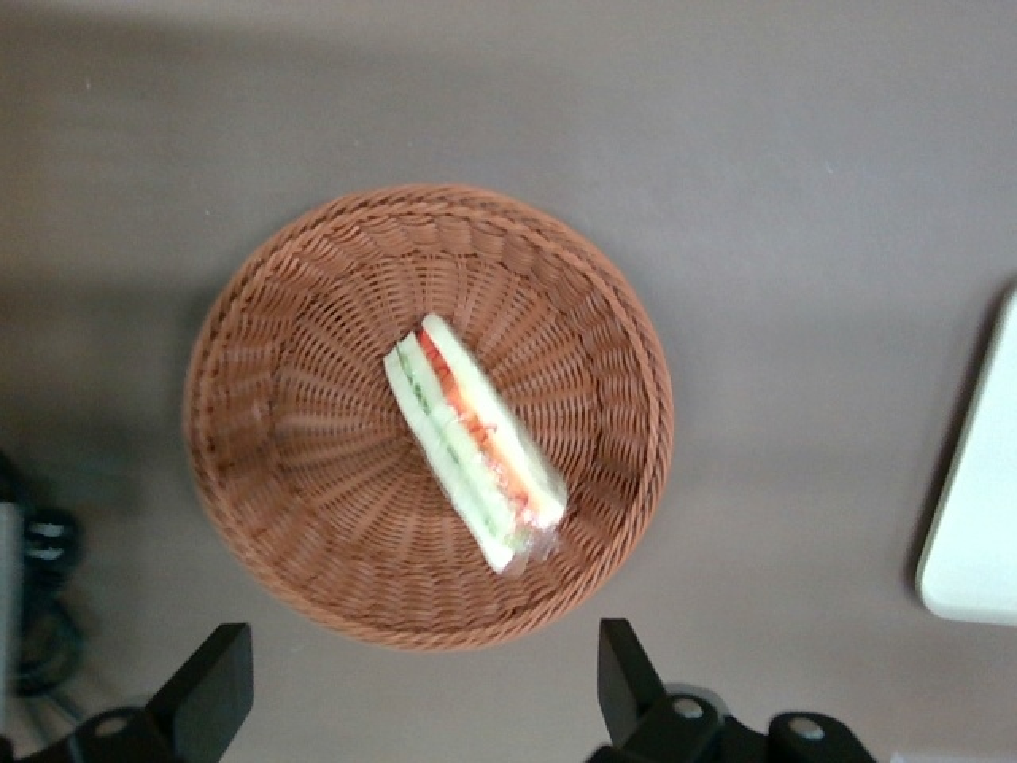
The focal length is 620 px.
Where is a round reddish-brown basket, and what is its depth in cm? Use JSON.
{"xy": [320, 488], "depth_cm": 41.9}
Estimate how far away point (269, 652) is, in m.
0.456
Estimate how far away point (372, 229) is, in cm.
35.4
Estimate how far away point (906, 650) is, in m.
0.492
